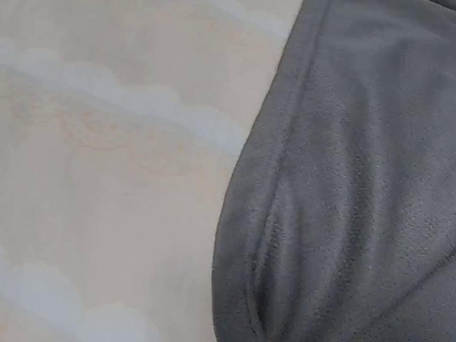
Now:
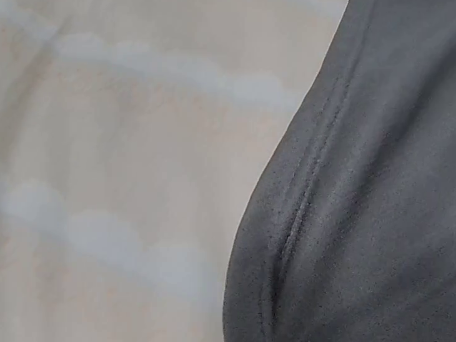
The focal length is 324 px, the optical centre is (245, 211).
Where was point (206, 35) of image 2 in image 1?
[114, 45]
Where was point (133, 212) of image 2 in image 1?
[5, 229]
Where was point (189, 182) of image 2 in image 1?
[63, 201]
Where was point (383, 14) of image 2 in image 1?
[312, 30]
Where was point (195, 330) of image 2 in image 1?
out of view
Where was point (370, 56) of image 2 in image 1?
[287, 74]
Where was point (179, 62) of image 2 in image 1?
[80, 73]
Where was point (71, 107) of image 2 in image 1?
out of view
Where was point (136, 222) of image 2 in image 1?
[6, 239]
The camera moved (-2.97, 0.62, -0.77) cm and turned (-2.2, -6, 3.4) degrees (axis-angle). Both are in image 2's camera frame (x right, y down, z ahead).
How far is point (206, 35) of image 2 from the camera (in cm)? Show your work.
Match in image 1: (114, 45)
Lens distortion: too large to triangulate
Estimated depth ≈ 13.5 cm
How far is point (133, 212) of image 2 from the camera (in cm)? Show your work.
Match in image 1: (5, 229)
Lens distortion: too large to triangulate
Estimated depth ≈ 10.5 cm
